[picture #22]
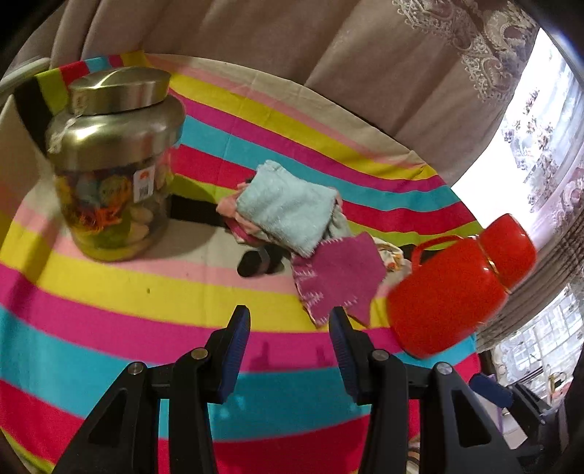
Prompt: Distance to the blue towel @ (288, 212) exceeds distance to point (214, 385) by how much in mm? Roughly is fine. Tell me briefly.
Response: Depth difference is 178 mm.

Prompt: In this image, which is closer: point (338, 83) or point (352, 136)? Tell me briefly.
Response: It looks like point (338, 83) is nearer.

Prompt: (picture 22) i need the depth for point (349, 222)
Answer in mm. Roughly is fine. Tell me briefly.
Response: Roughly 414 mm from the viewpoint.

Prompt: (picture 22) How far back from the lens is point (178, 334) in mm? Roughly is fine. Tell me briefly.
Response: Point (178, 334) sits about 173 mm away.

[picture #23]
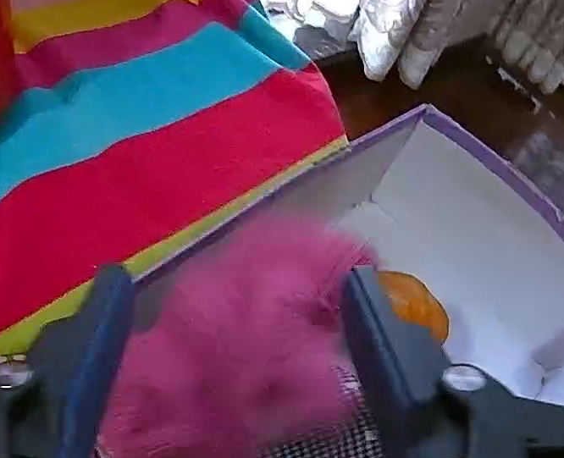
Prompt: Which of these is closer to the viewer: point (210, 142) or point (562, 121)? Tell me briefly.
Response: It looks like point (210, 142) is nearer.

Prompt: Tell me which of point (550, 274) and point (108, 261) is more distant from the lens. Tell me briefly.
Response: Point (550, 274), by depth.

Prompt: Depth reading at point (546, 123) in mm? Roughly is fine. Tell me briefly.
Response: Point (546, 123) sits about 1662 mm away.

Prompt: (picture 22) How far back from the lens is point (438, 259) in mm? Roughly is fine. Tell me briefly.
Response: 248 mm or so.

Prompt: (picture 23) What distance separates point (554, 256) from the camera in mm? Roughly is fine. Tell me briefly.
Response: Maybe 375 mm.

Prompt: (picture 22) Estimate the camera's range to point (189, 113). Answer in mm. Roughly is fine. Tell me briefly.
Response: Roughly 326 mm.

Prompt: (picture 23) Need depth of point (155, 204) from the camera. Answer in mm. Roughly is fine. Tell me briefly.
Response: I'd estimate 277 mm.

